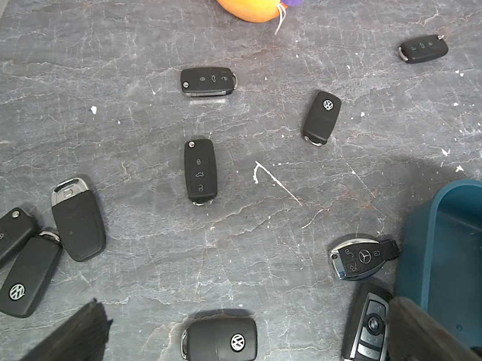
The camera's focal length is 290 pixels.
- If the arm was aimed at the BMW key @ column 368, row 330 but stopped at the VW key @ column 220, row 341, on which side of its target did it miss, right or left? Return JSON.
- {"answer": "left"}
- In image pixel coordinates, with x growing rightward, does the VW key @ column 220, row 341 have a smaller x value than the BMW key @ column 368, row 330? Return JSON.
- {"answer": "yes"}
